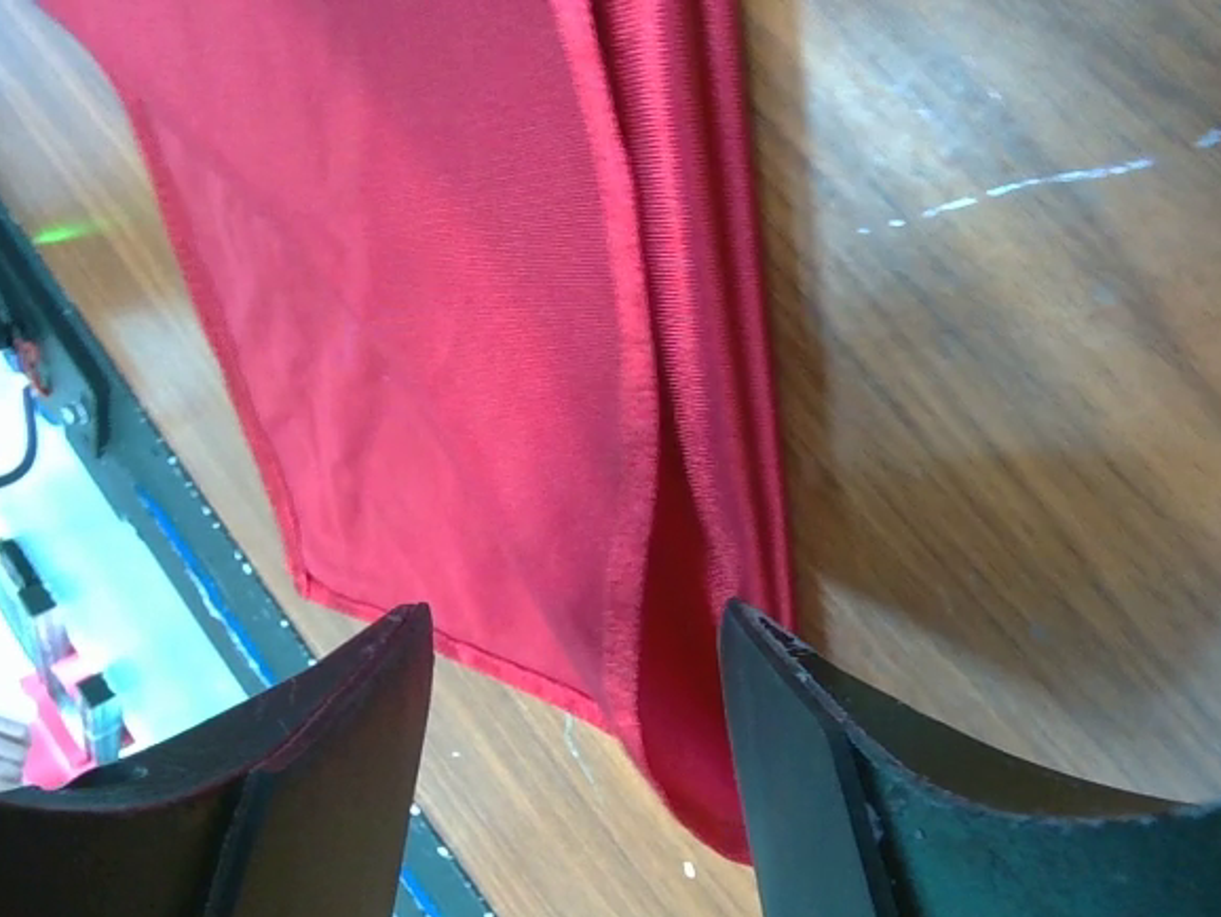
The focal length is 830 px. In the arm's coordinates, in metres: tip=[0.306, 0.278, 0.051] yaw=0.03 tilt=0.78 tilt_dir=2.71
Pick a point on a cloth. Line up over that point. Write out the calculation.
Cloth: pixel (463, 227)
Going straight down, the gripper lands at: (624, 583)
Gap right in the picture ≈ -0.059 m
Gap up in the picture ≈ 0.055 m
Picture right, in the arm's axes = (cos(yaw), sin(yaw)) = (cos(0.03), sin(0.03)) = (1.000, 0.030)
Picture up, in the arm's axes = (-sin(yaw), cos(yaw)) = (-0.030, 1.000)
Move = gap right × picture right + gap up × picture up = -0.059 × (1.000, 0.030) + 0.055 × (-0.030, 1.000) = (-0.061, 0.053) m
Goal = tip + move = (0.306, 0.278) + (-0.061, 0.053) = (0.245, 0.331) m
Length of the move = √((-0.061)² + 0.053²) = 0.081 m
Already lined up (within 0.02 m)? 0.081 ≥ 0.02, so no
